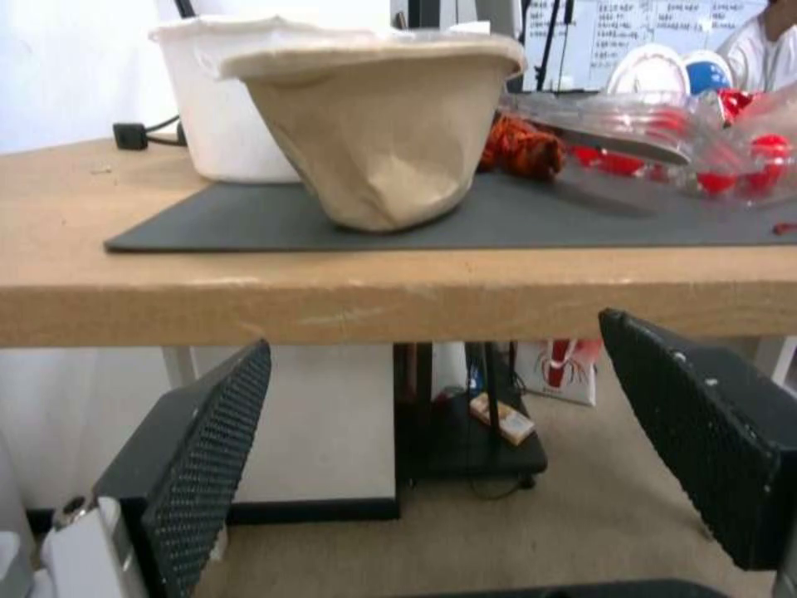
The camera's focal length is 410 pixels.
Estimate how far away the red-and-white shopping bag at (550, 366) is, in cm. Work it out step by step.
True size ≈ 25.7 cm
Endpoints: (516, 363), (595, 372)
Size in the image = √((595 − 516)² + (372 − 363)²) = 80 px
Depth = focal length × true size / size in the image = 410 × 25.7 / 80 = 131.7 cm
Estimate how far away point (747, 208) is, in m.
0.245
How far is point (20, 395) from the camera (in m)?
0.896
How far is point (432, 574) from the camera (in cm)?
91.0
